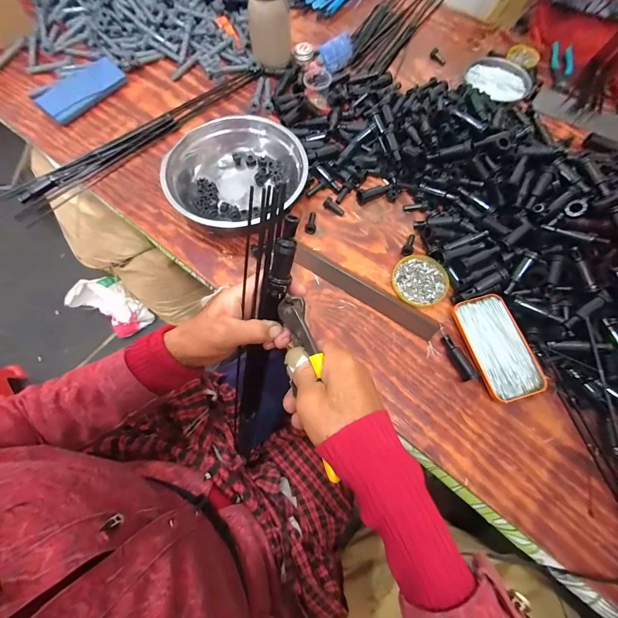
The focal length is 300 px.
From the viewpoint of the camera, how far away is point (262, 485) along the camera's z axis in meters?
0.452

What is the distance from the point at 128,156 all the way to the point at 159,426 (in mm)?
479

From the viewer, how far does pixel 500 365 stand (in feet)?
1.358

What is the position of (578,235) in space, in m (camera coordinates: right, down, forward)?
(0.385, -0.105, 0.428)

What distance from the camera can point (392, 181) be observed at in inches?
20.69

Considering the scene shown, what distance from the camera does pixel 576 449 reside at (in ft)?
1.272

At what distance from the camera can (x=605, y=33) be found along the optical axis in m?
0.750

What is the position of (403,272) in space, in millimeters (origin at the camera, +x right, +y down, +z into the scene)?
(148, -57, 468)

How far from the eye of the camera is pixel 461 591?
0.550ft

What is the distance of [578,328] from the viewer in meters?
0.404

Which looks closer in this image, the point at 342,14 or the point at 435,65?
the point at 435,65

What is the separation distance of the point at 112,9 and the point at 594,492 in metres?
1.195

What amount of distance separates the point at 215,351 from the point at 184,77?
2.149 ft

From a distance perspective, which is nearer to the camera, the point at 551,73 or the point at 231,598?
the point at 231,598

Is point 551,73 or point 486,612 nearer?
point 486,612

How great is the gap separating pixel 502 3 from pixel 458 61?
0.904 m

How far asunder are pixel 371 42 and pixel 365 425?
830 mm

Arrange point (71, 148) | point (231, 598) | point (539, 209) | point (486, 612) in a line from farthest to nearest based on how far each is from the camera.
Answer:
point (71, 148) > point (539, 209) > point (231, 598) > point (486, 612)

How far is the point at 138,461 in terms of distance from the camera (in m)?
0.415

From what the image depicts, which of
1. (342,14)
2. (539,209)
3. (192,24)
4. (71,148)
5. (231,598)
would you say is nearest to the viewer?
(231,598)

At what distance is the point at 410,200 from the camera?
524 millimetres

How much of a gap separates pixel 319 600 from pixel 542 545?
0.286m

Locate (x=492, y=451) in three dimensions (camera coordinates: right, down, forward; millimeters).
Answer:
(237, 184, 386)
